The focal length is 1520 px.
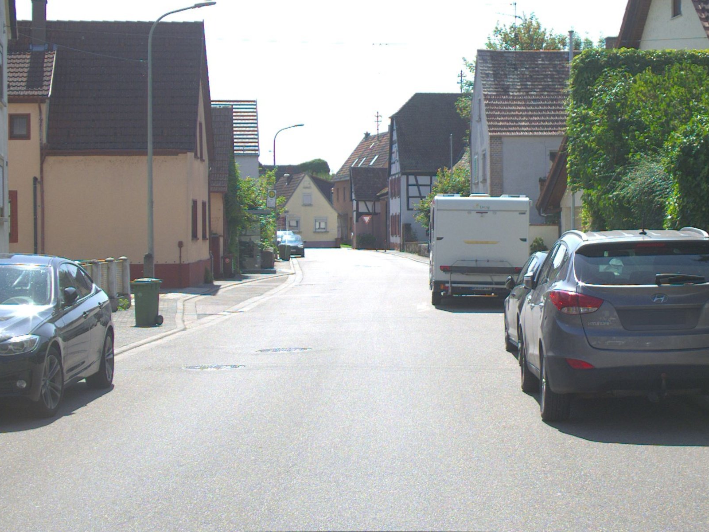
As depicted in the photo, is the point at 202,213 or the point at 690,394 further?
the point at 202,213

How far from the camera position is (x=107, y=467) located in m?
10.8

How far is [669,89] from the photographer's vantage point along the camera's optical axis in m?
27.3

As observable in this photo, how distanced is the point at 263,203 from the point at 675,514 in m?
63.8

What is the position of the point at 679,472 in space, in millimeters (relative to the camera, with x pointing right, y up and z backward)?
(2213, -1396, -10335)

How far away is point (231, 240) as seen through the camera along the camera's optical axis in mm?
59895

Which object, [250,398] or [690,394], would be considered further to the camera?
[250,398]

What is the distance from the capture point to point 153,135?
162 feet

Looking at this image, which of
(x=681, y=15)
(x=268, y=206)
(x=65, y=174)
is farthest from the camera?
(x=268, y=206)

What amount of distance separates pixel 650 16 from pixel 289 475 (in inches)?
1307

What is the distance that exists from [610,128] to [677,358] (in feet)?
44.8

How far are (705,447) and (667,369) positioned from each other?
854 millimetres

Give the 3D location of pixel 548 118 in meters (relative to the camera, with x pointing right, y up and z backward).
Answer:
(8.46, 6.38, -66.17)

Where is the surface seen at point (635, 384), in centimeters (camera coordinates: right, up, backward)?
(227, -95, -1229)

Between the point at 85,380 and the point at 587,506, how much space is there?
8405mm

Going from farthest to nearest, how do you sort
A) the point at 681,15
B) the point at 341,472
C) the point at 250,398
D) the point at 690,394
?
the point at 681,15 → the point at 250,398 → the point at 690,394 → the point at 341,472

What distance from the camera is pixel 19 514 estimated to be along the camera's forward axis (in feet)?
29.3

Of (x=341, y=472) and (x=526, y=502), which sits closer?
(x=526, y=502)

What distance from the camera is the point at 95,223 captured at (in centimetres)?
4923

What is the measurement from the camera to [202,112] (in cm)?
5024

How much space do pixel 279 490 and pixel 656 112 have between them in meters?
17.5

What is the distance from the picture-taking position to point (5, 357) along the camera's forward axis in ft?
44.3

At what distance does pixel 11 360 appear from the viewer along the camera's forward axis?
538 inches
